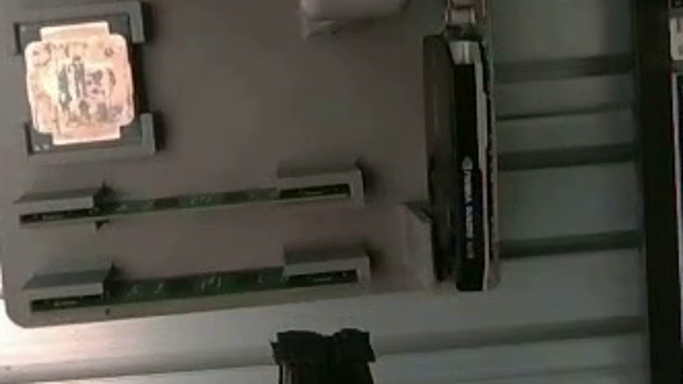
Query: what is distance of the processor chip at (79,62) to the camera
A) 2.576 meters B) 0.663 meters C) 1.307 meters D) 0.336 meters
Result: D)
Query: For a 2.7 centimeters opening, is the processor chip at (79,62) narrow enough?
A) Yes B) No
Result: B)
